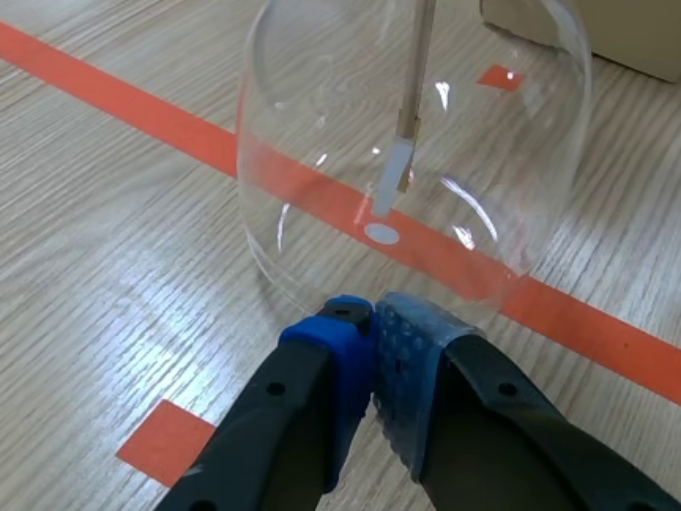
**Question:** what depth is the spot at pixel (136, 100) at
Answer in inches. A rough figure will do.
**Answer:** That's 10 inches.

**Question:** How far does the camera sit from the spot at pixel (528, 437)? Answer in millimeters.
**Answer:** 92 millimeters from the camera.

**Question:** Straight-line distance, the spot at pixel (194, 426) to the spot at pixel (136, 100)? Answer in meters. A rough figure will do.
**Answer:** Roughly 0.15 meters.

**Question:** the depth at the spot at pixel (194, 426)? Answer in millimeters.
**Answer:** About 164 millimeters from the camera.

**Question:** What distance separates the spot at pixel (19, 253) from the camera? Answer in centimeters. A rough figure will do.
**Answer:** The camera is 20 centimeters from the spot at pixel (19, 253).

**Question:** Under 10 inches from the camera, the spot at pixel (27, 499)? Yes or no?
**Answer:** Yes.

